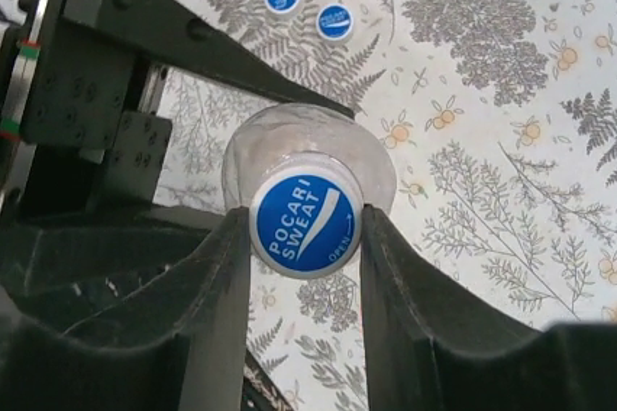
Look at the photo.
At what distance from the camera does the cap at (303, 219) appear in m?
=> 0.143
